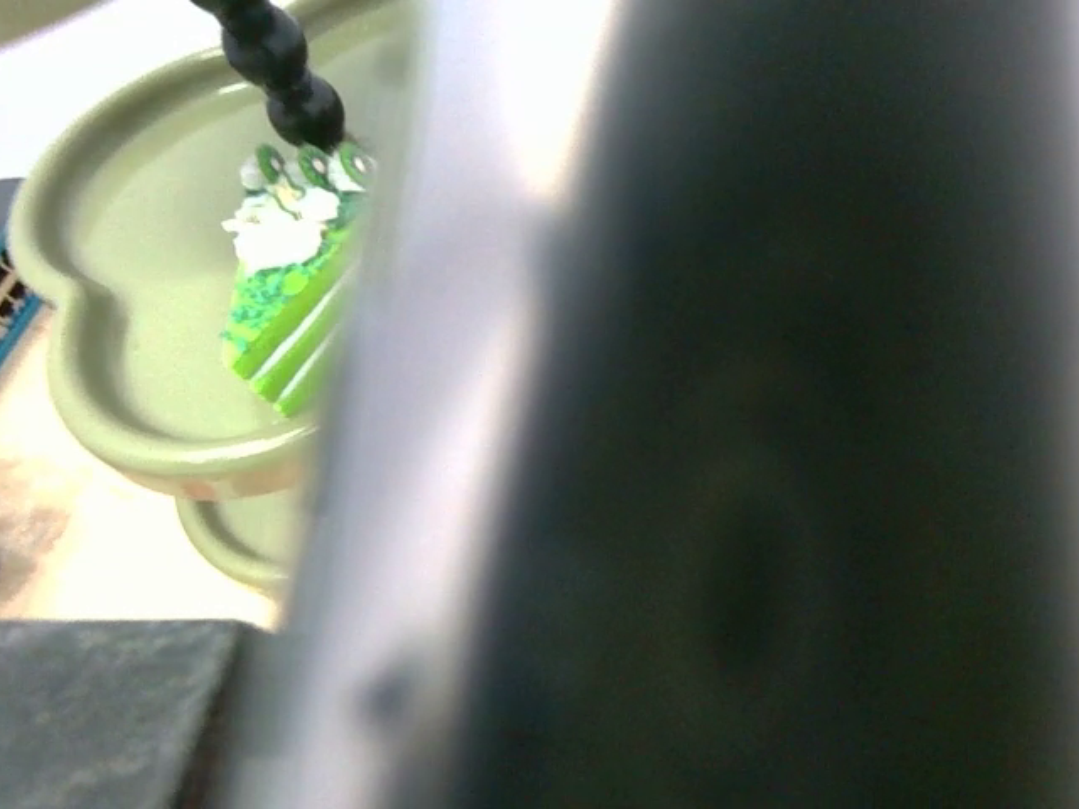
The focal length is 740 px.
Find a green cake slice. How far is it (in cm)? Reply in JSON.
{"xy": [294, 223], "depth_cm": 19.7}
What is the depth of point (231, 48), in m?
0.20
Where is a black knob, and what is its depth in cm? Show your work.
Pixel: (263, 37)
Endpoints: (252, 81), (307, 49)
Size in the image = √((307 − 252)² + (81 − 49)²) = 64 px
Physical size ≈ 1.9 cm
Depth = focal length × physical size / size in the image = 740 × 1.9 / 64 = 22.0 cm
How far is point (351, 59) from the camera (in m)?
0.28
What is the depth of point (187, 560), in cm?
33.6
